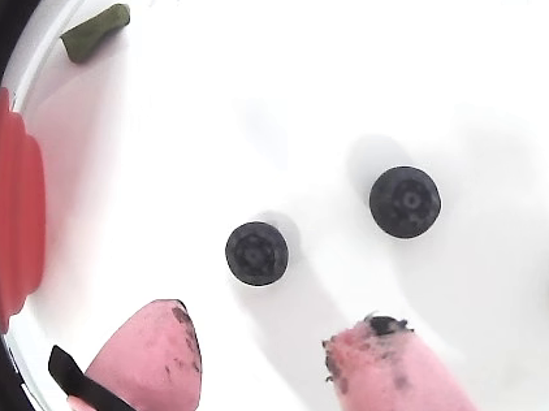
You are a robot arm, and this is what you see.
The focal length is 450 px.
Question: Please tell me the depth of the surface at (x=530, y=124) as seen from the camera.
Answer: About 12.4 centimetres.

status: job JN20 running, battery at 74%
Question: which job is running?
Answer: The running job is JN20.

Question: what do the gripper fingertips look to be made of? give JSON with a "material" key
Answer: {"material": "soft rubber or silicone"}

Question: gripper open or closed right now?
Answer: open

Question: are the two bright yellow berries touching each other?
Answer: no, and they're dark blue, not yellow

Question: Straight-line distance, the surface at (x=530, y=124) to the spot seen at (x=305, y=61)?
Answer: About 6.5 centimetres.

